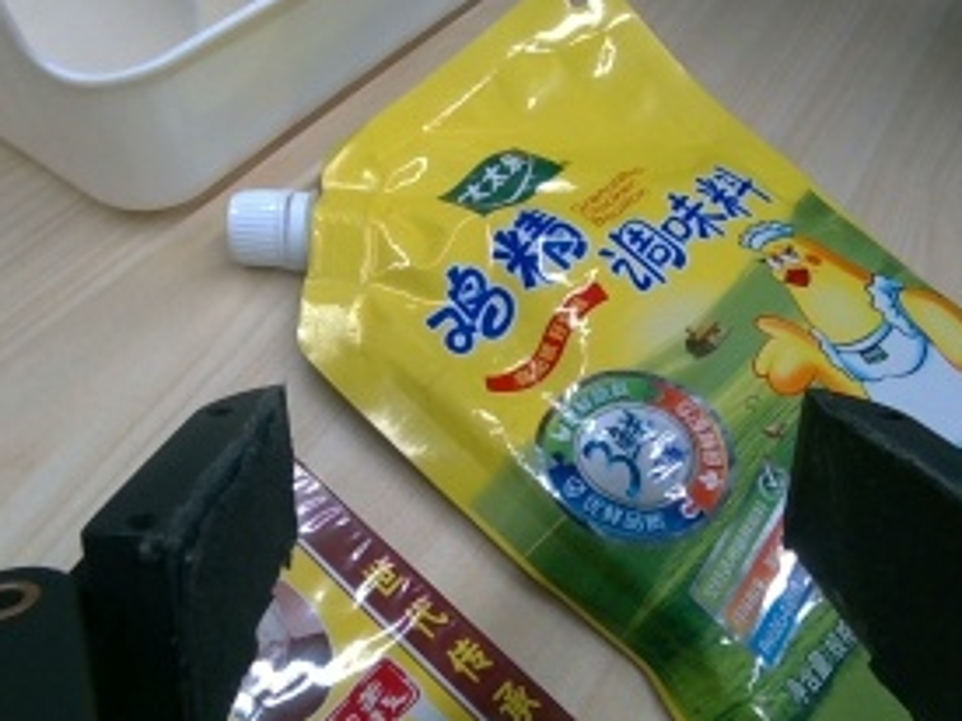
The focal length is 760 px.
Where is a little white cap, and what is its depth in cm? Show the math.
Position in the image: (267, 211)
Edge pixels: (229, 229), (309, 229)
Apparent size = 309 - 229 = 80 px
Physical size ≈ 2.1 cm
Depth = focal length × physical size / apparent size = 760 × 2.1 / 80 = 19.9 cm
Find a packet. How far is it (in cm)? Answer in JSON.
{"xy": [596, 281], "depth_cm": 18.9}
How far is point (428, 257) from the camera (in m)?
0.20
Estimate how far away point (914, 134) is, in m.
0.27
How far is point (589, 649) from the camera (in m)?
0.16
